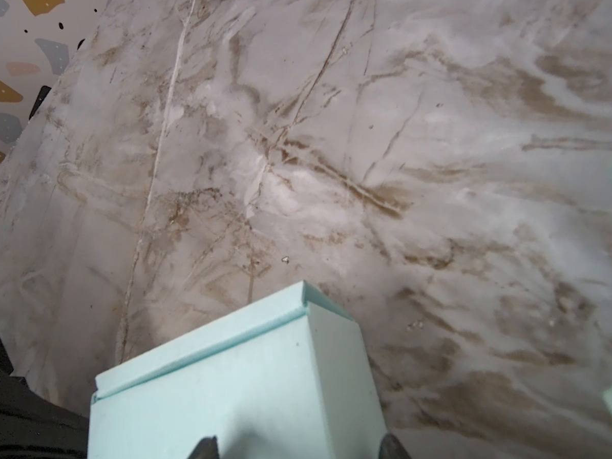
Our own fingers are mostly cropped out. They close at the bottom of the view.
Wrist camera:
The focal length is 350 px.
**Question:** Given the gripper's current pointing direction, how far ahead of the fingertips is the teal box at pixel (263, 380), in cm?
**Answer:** 1.1 cm

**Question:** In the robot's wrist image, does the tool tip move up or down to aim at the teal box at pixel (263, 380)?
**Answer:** up

